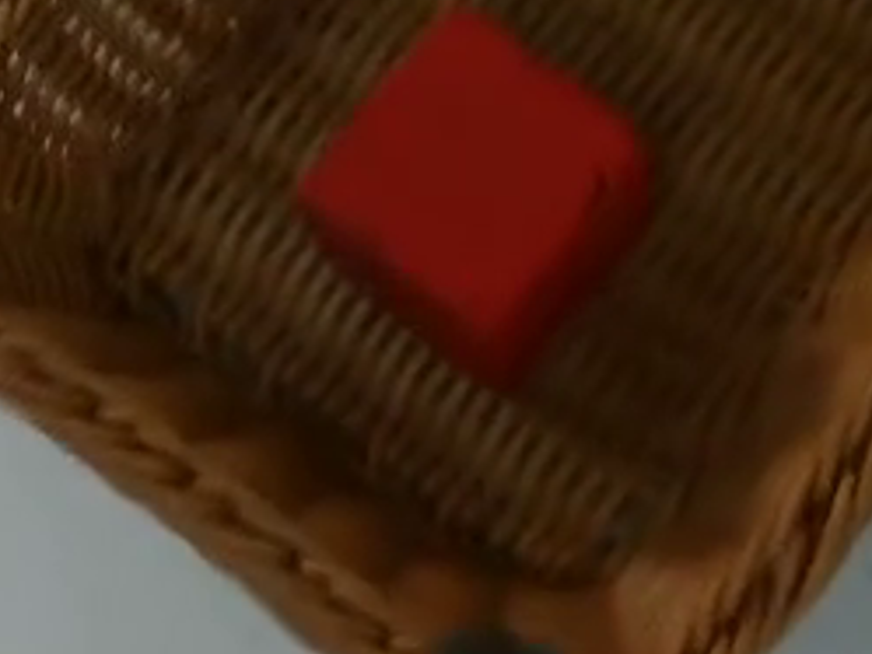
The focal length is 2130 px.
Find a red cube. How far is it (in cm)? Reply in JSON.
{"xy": [485, 190], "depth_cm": 39.6}
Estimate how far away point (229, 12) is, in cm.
46.0
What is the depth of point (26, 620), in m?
0.442
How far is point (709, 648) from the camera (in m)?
0.365
